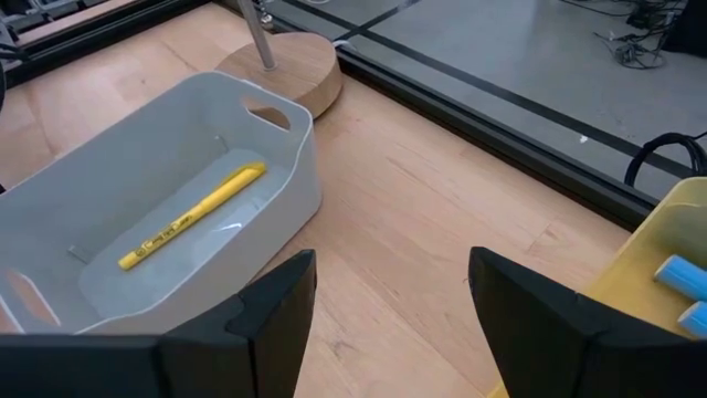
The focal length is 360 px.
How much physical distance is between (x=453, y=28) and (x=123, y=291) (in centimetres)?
236.2

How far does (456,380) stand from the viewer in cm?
20.7

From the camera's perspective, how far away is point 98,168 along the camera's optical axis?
0.266 metres

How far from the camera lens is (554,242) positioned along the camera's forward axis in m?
0.253

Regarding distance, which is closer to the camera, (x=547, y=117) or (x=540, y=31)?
(x=547, y=117)

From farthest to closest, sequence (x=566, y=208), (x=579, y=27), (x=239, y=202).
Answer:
(x=579, y=27) > (x=239, y=202) > (x=566, y=208)

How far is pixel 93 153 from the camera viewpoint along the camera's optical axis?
0.258m

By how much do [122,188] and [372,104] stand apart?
241 mm

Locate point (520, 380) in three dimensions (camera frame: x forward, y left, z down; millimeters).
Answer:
(79, -37, 40)

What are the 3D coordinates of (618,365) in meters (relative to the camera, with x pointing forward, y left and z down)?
(0.053, -0.039, 0.025)

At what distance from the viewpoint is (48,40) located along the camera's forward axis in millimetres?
522

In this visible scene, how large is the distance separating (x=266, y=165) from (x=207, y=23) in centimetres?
34.8

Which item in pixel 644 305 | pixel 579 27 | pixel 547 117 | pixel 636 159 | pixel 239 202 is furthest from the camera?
pixel 579 27

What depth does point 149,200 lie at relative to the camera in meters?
0.306

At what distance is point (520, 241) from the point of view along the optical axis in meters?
0.257

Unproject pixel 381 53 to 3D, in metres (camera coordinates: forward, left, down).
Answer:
(2.113, -0.158, -0.873)

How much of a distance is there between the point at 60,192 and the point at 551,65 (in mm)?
2117

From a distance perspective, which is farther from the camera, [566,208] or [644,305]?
[566,208]

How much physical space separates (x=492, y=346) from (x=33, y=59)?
664mm

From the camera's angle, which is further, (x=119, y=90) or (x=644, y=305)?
(x=119, y=90)

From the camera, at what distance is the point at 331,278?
0.257m

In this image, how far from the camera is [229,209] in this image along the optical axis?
30.3 cm

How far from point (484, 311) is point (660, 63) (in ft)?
7.547
